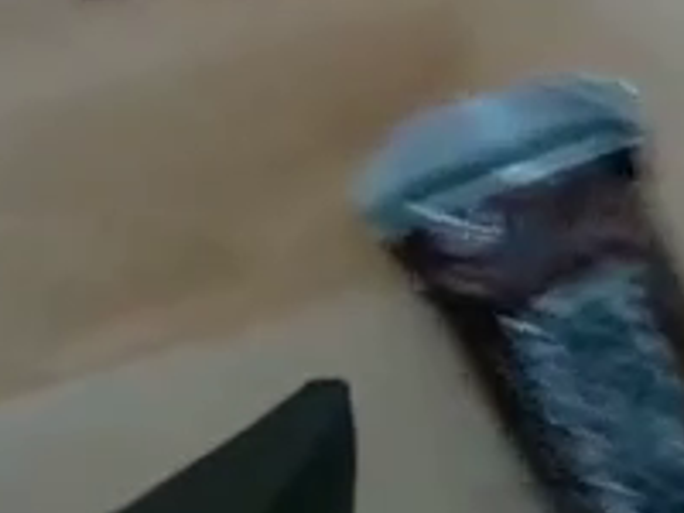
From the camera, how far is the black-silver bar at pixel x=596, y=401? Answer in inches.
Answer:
About 4.4 in.
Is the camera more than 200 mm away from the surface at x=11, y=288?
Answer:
No.
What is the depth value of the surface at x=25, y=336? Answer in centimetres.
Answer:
About 12.9 cm.
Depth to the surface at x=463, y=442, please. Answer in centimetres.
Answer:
About 12.9 cm.
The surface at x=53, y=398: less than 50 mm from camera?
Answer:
No.
